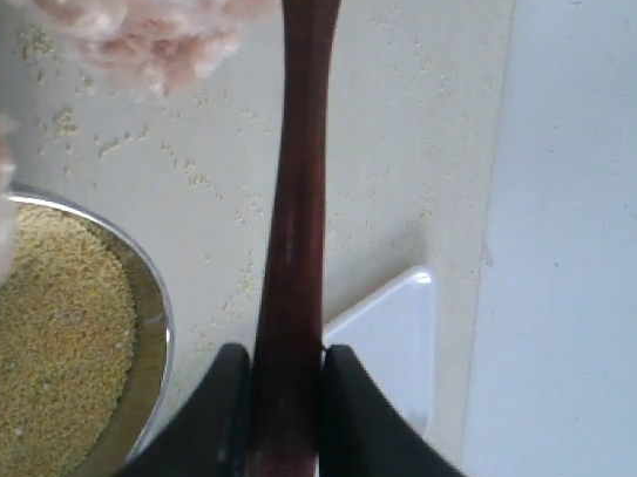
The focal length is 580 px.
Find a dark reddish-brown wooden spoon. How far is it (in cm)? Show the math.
Pixel: (298, 188)
Edge pixels: (268, 243), (323, 246)
Size in the image = √((323 - 268)² + (246 - 243)²) = 55 px
Real size ≈ 1.1 cm
Distance from the camera = focal length × real size / size in the image = 580 × 1.1 / 55 = 11.6 cm
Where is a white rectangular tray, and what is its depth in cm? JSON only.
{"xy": [386, 328], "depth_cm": 45.5}
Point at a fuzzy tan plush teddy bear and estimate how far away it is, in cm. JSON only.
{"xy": [150, 22], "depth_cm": 15.0}
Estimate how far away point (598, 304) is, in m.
0.47
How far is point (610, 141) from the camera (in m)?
0.43
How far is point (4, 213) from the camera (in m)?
0.11
